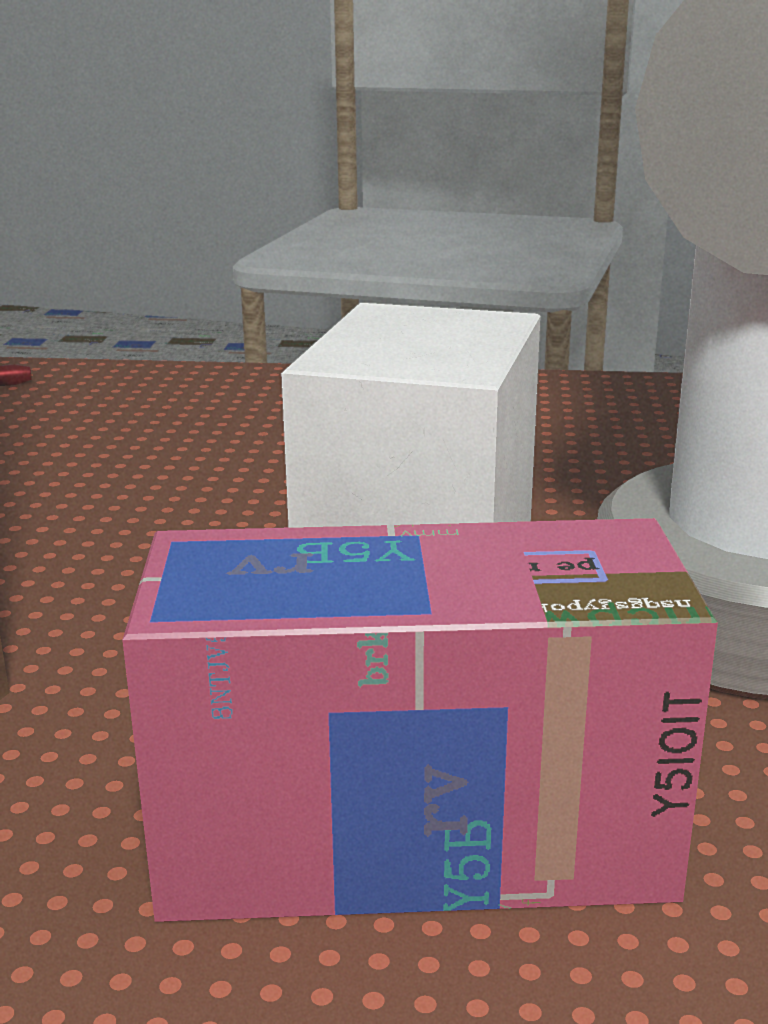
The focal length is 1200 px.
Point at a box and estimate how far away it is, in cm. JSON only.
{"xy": [417, 717], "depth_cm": 23.8}
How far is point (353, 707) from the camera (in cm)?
23.6
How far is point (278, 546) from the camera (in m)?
0.262
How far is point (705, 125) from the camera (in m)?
0.287
